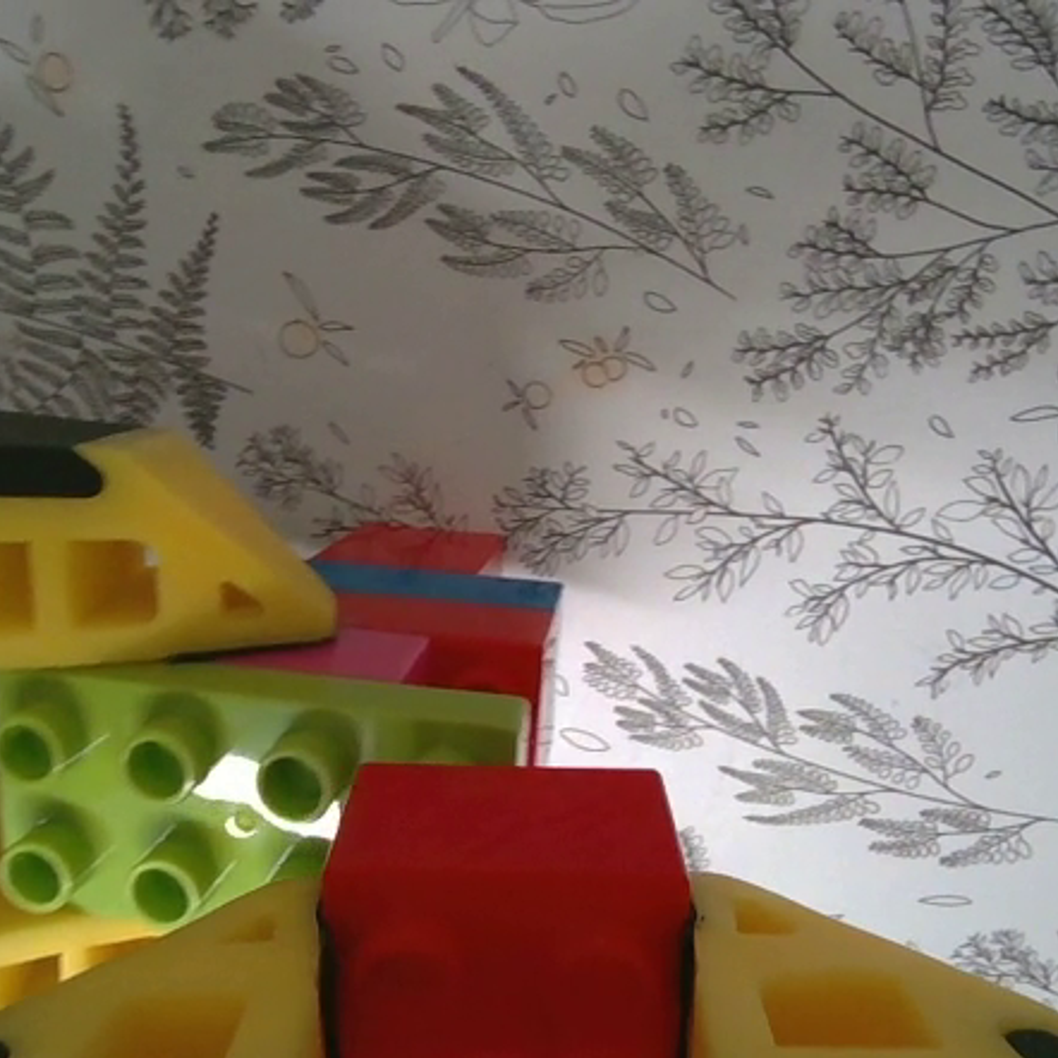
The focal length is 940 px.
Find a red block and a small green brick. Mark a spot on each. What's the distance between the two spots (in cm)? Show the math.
Red block: at (508, 908), depth ≈ 7.9 cm
Small green brick: at (166, 791), depth ≈ 10.6 cm
Offset across the image ≈ 3.9 cm
Depth offset = 10.6 − 7.9 = 2.7 cm
Distance = √(offset across the image² + depth offset²) = √(3.9² + 2.7²) = 4.7 cm
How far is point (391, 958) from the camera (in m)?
0.08
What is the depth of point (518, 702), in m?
0.11
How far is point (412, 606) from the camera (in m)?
0.14
